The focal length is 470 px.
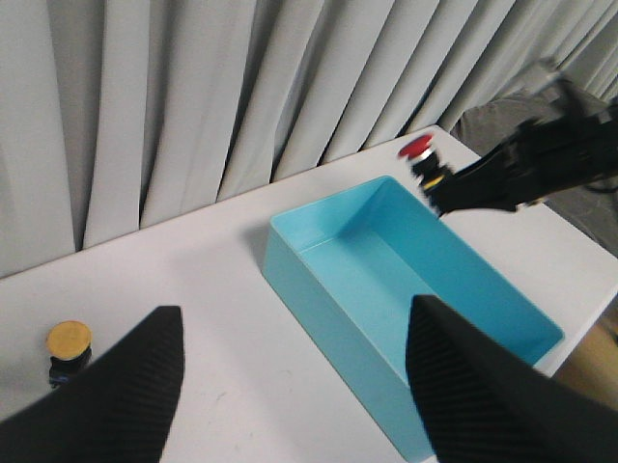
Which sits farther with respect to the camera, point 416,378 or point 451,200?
point 451,200

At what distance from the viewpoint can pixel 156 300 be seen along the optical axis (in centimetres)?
58.3

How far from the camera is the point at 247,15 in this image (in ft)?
1.60

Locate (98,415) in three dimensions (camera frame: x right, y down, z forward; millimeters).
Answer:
(-32, 31, 71)

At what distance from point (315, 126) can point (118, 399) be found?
0.69 metres

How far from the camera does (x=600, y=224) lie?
1.00m

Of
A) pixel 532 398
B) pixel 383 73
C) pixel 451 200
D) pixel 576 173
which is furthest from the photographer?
pixel 383 73

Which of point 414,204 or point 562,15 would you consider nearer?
point 414,204

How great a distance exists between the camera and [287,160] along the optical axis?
792mm

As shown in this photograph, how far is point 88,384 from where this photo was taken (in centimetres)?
7.9

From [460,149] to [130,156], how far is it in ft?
2.42

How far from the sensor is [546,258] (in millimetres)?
853

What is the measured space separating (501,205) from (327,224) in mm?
312

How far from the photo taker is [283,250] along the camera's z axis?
57.8 cm

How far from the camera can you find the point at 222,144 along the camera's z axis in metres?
0.62

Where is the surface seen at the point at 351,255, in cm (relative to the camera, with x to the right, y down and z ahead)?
(6.5, 6.8, 71.8)

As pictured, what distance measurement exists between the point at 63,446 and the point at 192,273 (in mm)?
575

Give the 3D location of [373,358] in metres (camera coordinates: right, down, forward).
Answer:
(0.068, 0.157, 0.504)

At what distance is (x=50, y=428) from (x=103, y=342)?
0.51 metres

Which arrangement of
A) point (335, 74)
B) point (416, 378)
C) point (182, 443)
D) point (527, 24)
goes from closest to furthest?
point (416, 378), point (182, 443), point (335, 74), point (527, 24)

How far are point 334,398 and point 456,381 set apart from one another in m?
0.50

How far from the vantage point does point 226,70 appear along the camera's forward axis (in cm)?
52.3

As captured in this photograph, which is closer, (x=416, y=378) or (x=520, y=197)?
(x=416, y=378)
